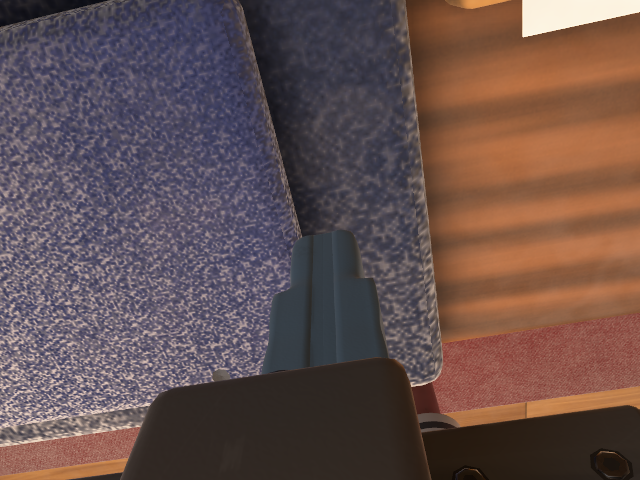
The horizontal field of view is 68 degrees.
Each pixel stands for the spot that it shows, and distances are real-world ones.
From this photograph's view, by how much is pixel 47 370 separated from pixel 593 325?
1292 mm

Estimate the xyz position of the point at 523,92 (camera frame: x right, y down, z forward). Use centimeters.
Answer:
(11.1, -8.0, 25.7)

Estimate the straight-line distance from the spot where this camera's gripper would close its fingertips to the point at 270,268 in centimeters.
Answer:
8.5

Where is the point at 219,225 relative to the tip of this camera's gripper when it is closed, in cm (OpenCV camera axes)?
(-5.2, -1.6, 6.8)

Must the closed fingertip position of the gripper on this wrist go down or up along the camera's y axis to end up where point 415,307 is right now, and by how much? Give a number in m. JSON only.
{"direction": "down", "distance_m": 0.031}

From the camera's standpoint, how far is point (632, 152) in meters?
0.27

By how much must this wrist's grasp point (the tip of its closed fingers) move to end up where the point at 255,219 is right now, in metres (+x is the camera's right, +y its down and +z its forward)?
(-0.034, -0.019, 0.067)

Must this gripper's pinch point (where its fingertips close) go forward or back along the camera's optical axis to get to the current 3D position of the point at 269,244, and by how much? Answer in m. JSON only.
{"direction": "forward", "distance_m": 0.073}

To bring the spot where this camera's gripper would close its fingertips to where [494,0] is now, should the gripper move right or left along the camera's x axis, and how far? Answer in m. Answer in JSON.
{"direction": "right", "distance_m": 0.071}

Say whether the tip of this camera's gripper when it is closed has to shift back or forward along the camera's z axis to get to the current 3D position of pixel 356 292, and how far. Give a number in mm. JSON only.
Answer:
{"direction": "back", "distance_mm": 39}

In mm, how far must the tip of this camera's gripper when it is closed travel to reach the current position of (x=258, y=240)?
80

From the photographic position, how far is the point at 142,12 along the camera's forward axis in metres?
0.18

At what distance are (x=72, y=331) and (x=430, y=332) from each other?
21.0 cm

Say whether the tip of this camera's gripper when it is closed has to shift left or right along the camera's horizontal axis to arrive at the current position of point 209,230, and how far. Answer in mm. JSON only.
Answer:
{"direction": "left", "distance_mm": 57}

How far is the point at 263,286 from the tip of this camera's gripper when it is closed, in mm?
93

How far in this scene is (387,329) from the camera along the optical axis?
29.4 cm

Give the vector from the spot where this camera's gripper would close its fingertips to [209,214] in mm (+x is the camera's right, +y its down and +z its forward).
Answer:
(-56, -22, 65)

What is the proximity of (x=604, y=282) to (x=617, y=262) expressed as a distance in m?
0.02

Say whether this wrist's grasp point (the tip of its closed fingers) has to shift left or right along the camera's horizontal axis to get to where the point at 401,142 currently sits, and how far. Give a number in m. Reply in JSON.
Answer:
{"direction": "right", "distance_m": 0.037}

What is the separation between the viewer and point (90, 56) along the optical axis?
7.41 inches
